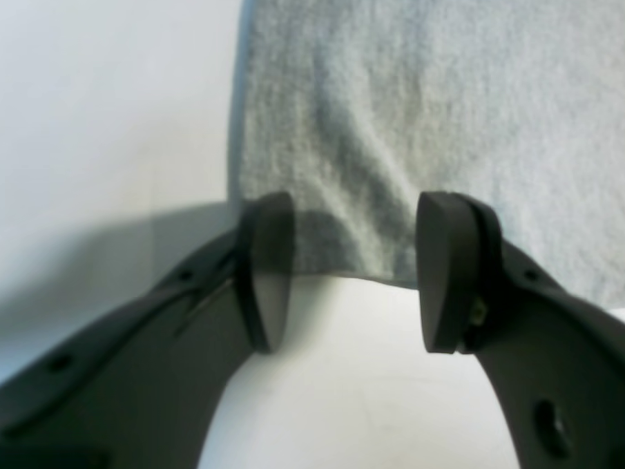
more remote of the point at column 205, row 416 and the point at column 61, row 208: The point at column 61, row 208.
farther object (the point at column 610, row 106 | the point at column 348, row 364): The point at column 610, row 106.
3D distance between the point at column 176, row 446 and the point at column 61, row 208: 6.6 cm.
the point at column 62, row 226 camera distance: 10.2 cm.
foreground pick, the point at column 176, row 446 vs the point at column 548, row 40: The point at column 176, row 446.
